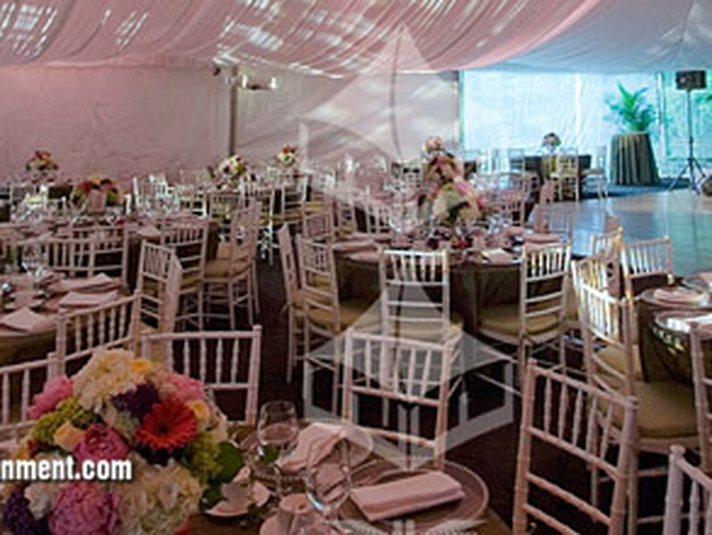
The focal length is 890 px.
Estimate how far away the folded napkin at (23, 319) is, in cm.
355.5
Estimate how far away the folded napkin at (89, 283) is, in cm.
428.5
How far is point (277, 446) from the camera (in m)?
1.87
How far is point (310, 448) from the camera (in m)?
2.07
